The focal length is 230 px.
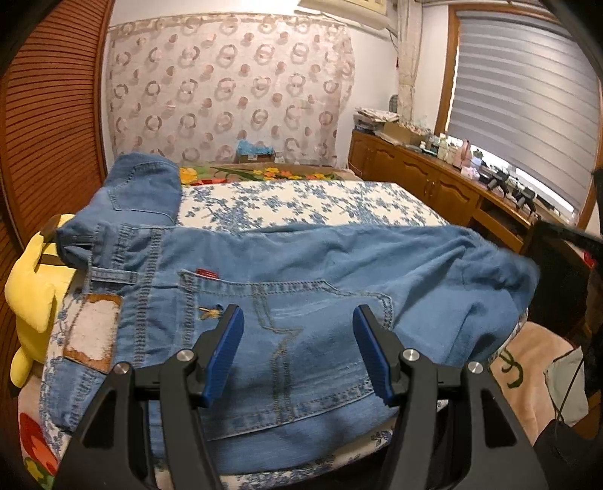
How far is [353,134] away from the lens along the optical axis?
2.11m

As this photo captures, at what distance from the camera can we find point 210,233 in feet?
0.73

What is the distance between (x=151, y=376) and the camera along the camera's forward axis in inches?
2.42

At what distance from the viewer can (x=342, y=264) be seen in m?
0.24

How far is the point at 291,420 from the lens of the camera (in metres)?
0.12

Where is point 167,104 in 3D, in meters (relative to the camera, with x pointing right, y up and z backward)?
(-1.102, 1.214, -1.410)

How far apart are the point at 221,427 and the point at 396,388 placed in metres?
0.11

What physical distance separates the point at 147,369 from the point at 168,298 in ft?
0.38

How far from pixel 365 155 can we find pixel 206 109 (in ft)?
4.93

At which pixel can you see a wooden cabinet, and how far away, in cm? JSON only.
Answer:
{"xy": [426, 185], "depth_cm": 139.1}

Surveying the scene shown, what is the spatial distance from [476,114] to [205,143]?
229.7 cm

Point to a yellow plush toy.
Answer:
[34, 290]

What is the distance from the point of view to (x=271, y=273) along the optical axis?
0.22 m

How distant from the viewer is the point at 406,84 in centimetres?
157.1

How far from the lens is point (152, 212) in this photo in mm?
271

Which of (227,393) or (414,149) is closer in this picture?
(227,393)

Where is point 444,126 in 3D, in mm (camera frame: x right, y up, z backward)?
(1253, 1082, -1514)

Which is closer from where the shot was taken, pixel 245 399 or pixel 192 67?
pixel 245 399

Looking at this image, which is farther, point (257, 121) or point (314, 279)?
point (257, 121)

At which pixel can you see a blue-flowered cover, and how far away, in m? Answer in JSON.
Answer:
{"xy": [301, 203], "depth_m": 0.399}
